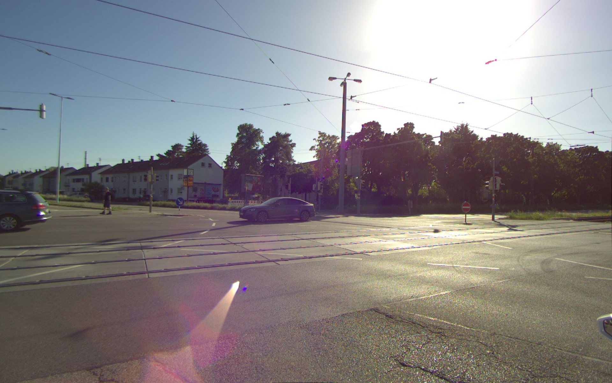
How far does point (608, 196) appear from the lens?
73.2 m

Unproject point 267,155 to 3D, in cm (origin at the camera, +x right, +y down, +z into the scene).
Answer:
(-899, -812, 6961)

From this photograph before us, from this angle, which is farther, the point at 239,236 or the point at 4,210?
the point at 4,210

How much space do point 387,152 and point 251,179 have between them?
2370 centimetres

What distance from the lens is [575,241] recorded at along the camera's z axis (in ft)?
35.0

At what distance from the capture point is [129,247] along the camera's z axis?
8284 millimetres

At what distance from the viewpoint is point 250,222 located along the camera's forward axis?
1543 centimetres

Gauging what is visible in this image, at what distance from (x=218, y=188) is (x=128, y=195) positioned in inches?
811

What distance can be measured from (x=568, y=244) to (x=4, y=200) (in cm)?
1960

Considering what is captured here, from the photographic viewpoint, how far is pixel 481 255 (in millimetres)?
7625

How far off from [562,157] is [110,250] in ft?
239

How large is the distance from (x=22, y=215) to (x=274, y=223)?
979cm

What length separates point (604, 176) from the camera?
66.4 meters

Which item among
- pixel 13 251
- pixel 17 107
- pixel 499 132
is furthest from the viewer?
pixel 499 132

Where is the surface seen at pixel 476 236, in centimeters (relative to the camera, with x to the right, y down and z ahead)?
(612, 150, 1143)

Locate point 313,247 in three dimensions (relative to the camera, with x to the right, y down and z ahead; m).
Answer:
(0.14, 1.42, 8.60)

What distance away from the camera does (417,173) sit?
43.3 metres

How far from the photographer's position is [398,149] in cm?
4071

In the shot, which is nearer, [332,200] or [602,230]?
[602,230]

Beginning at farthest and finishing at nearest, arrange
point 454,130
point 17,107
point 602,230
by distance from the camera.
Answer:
point 454,130 > point 17,107 > point 602,230

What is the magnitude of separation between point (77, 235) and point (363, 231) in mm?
10071

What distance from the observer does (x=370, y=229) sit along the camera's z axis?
13.4m

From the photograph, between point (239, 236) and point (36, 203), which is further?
point (36, 203)
